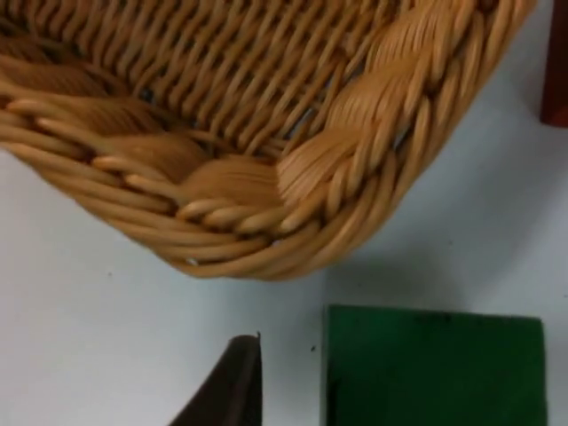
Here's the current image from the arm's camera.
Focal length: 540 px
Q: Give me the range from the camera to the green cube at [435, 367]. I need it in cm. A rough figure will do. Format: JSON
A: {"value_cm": 12}
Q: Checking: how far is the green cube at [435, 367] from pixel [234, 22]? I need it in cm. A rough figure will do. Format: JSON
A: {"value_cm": 12}
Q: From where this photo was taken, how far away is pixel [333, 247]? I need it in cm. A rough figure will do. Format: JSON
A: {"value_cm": 11}
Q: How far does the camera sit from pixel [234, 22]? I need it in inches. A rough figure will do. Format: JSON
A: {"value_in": 7}
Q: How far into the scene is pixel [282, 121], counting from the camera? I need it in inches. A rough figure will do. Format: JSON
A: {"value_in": 7}
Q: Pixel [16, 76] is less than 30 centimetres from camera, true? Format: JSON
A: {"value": true}
